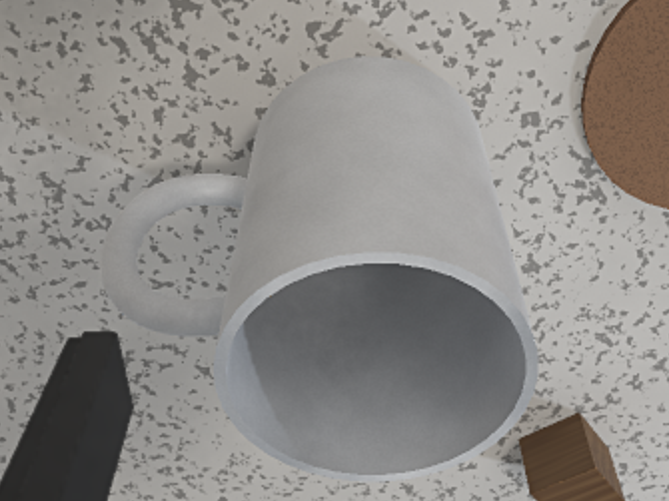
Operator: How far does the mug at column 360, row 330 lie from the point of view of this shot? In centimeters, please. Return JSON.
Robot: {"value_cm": 27.0}
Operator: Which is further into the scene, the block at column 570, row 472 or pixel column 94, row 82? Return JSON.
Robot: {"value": "block at column 570, row 472"}
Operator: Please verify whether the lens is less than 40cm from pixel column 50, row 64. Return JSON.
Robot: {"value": true}
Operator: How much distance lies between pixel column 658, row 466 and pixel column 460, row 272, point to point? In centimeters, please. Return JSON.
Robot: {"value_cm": 25.3}
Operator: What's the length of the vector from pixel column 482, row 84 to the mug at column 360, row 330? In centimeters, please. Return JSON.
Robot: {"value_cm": 8.9}
